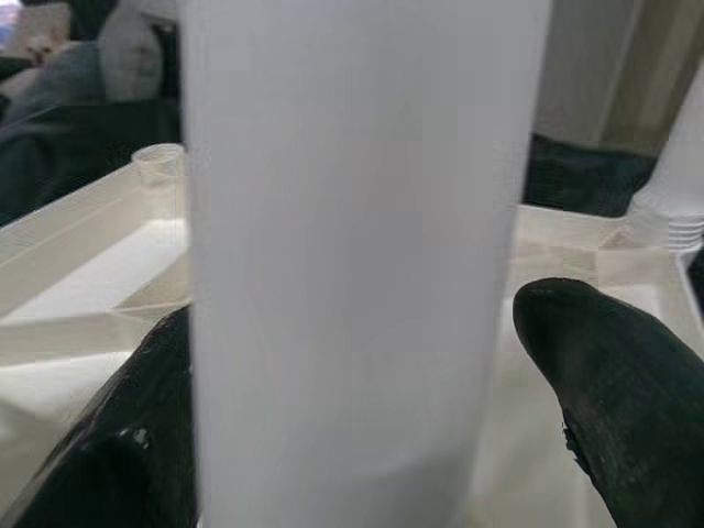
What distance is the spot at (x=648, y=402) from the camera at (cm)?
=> About 6.1cm from the camera.
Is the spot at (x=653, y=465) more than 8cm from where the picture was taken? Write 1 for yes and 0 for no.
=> 0
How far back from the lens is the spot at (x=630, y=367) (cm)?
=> Depth: 6.4cm.
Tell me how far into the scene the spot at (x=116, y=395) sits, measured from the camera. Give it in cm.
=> 6.3cm or so.
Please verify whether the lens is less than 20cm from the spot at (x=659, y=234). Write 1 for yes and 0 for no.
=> 0
